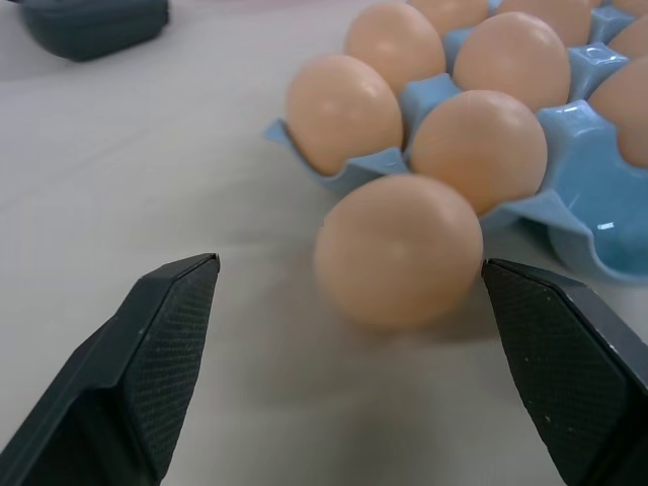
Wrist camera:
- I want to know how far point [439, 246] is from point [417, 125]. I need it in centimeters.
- approx 5.8cm
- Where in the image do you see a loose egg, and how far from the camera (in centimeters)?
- [399, 251], 9.0cm
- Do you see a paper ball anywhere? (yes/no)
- no
